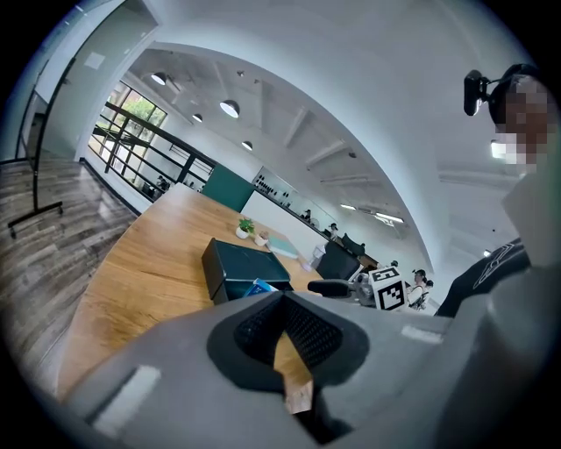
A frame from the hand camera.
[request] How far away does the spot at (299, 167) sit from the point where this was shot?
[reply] 6.0 meters
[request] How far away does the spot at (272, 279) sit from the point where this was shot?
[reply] 0.4 meters
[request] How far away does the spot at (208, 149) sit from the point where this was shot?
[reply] 5.1 meters
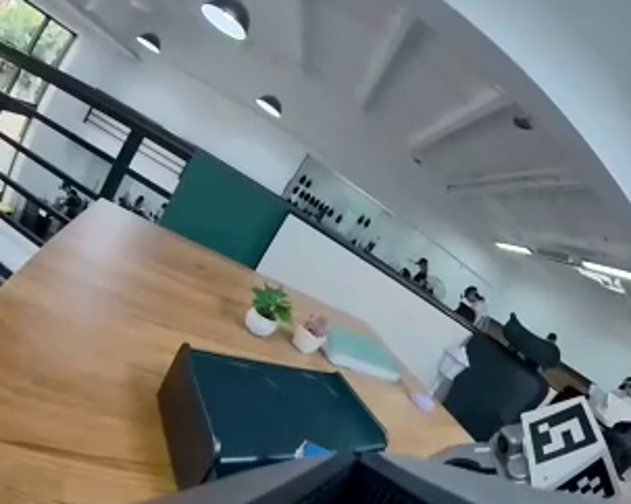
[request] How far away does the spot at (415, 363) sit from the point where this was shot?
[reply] 1.3 meters
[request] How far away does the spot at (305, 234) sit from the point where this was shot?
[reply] 1.2 meters
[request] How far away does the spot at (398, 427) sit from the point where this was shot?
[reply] 0.5 meters
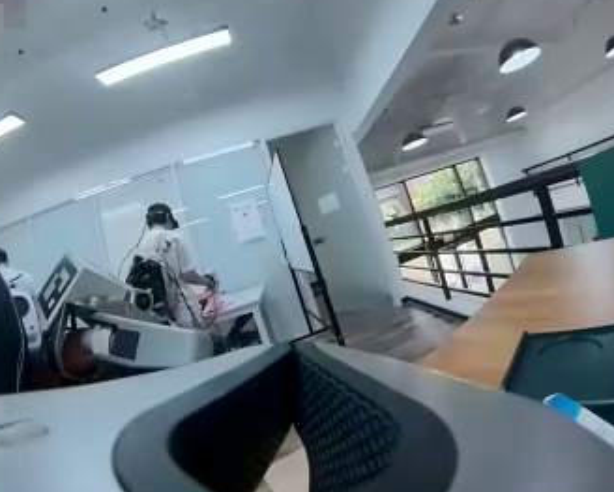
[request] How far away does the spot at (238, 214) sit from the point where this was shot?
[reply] 3.1 meters
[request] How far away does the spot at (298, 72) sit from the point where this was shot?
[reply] 3.1 meters
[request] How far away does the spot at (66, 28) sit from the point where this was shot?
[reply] 1.8 meters
